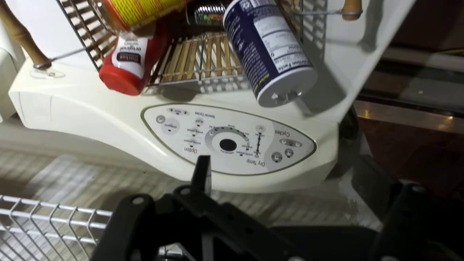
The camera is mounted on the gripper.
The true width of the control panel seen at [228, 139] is 13.2 cm.
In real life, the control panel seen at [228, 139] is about 32.3 cm long.
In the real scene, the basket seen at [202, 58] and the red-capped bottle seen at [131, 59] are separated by 11.1 cm, point to point.
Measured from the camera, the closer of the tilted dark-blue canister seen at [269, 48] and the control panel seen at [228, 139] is the tilted dark-blue canister.
